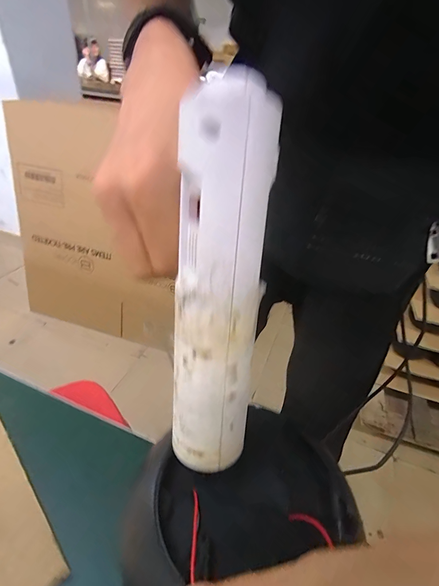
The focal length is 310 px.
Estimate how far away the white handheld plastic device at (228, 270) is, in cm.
13.3
